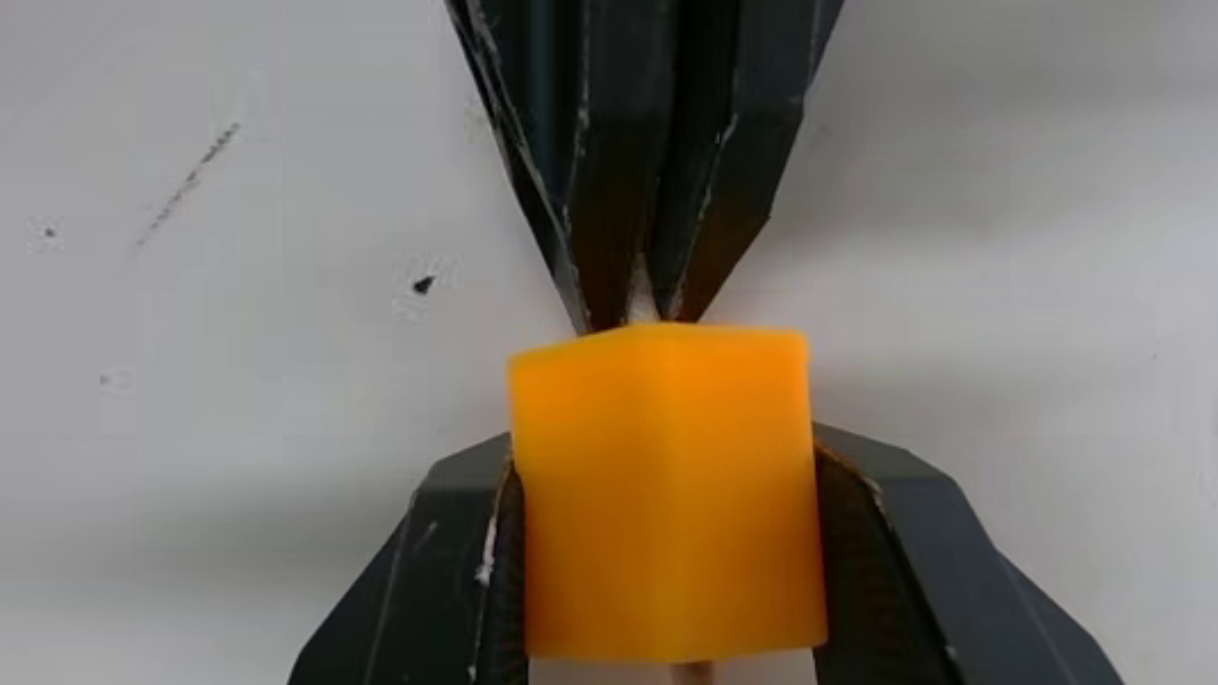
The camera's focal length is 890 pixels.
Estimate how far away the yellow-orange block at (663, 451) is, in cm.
8.0
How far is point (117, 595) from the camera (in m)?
0.099
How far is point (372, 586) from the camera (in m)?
0.070
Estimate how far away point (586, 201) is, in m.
0.082
